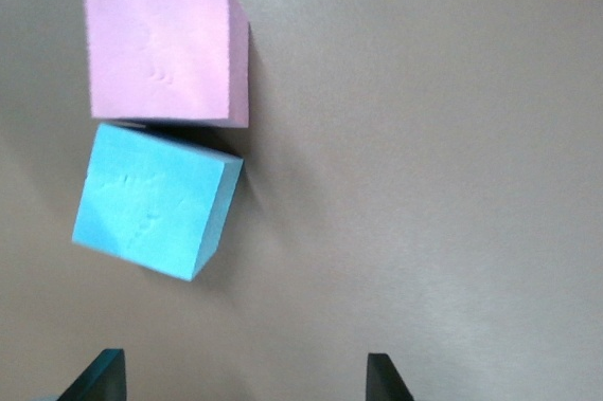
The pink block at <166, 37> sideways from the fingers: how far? From here, 0.035 m to the left.
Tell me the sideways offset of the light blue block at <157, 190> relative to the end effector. Should be 0.043 m to the left.
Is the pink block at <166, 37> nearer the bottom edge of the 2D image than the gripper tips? No.
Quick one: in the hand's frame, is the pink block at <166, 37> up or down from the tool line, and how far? It's 0.139 m up.
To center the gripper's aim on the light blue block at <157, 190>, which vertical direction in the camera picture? In the picture, up.
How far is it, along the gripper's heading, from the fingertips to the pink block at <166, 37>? About 0.024 m along the axis.
